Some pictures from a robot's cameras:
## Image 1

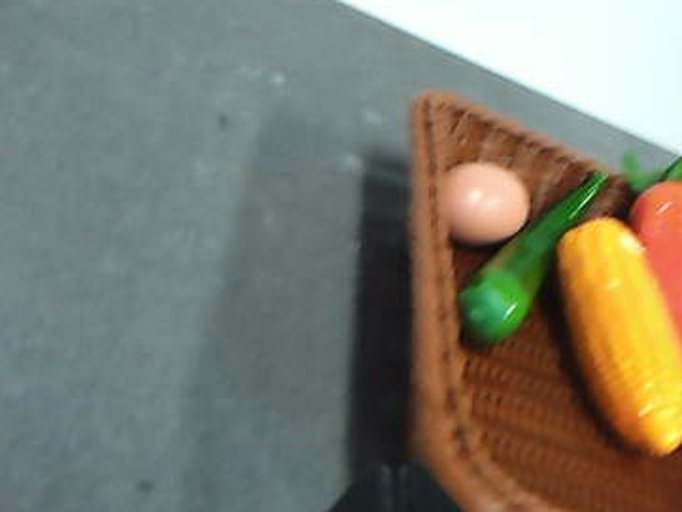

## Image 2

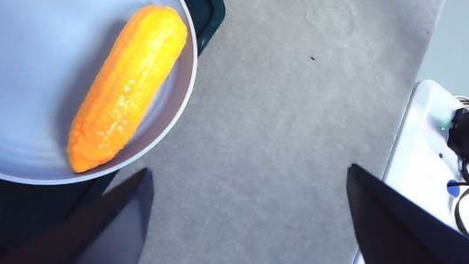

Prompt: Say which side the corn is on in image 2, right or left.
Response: left

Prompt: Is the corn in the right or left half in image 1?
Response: right

